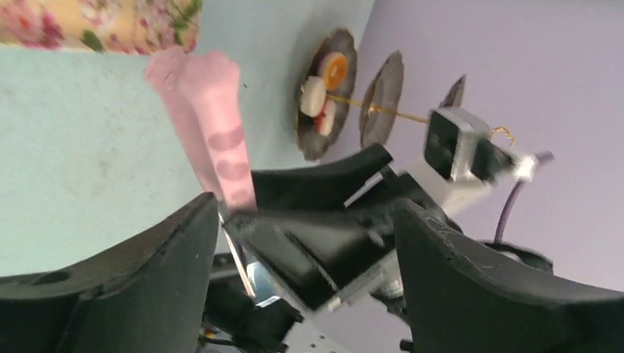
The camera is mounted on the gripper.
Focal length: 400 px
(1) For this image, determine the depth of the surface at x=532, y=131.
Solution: 31.1 inches
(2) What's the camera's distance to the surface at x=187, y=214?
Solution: 4.8 inches
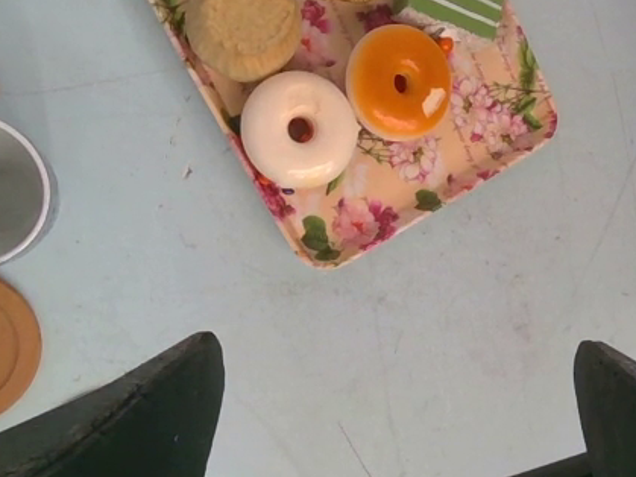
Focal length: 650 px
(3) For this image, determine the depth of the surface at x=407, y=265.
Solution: 17.3 inches
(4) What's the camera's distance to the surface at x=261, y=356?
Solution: 16.5 inches
